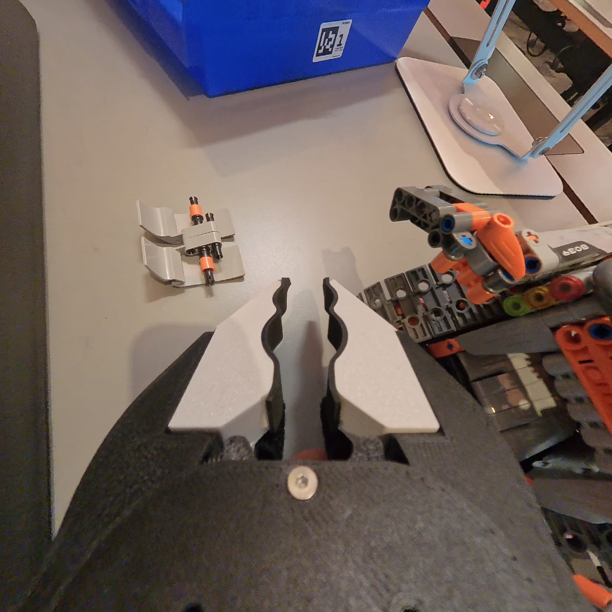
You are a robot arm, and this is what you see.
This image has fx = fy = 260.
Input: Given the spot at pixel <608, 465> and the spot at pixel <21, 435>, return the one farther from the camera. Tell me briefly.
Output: I'd go with the spot at pixel <21, 435>.
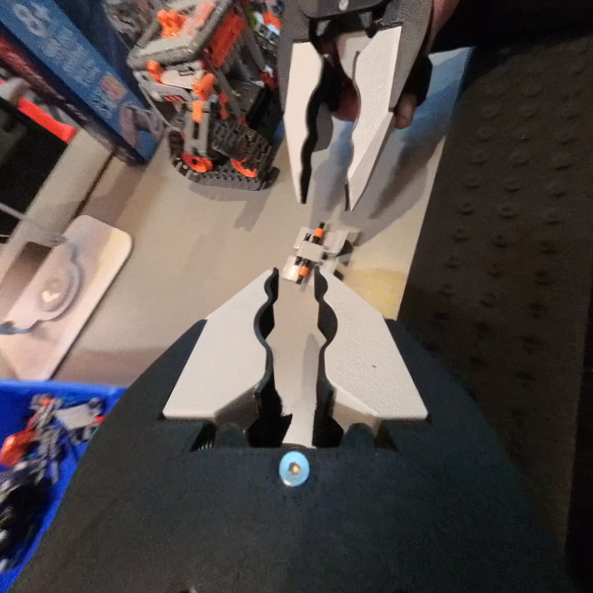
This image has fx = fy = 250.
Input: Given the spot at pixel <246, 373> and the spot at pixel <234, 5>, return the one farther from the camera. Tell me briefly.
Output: I'd go with the spot at pixel <234, 5>.
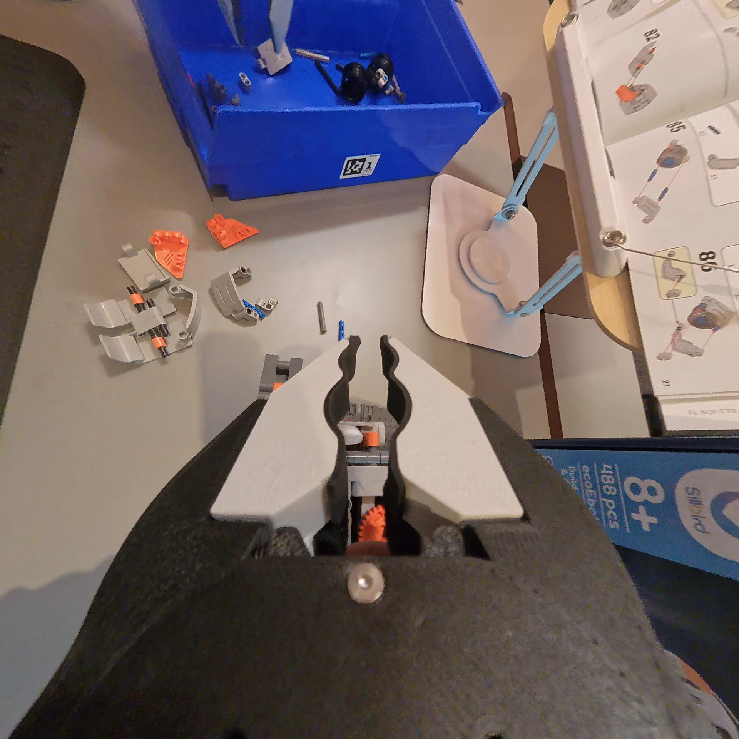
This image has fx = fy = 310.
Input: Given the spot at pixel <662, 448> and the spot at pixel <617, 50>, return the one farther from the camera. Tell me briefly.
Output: I'd go with the spot at pixel <617, 50>.
